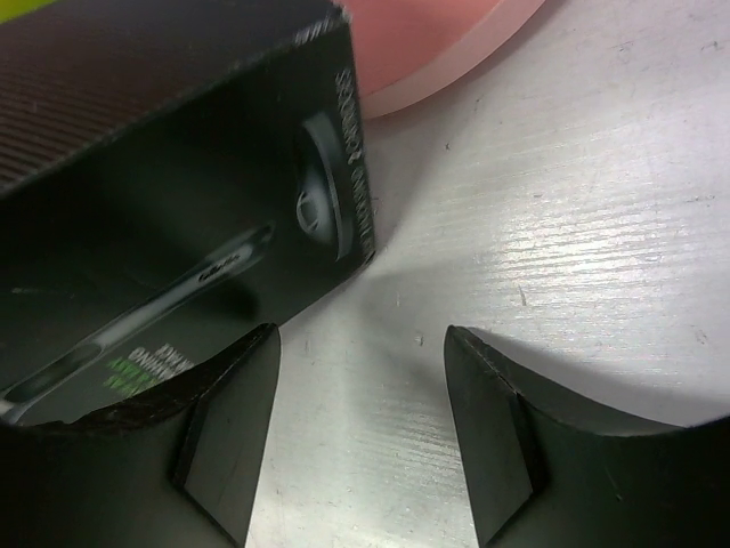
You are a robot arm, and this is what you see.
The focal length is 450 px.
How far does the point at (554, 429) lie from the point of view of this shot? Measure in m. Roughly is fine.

0.06 metres

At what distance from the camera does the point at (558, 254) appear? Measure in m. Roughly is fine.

0.13 metres

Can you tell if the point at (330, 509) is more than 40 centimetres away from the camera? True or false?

False

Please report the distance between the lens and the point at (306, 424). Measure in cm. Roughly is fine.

19 centimetres

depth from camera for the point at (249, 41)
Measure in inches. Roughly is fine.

4 inches

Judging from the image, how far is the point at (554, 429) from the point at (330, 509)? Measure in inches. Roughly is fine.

6 inches

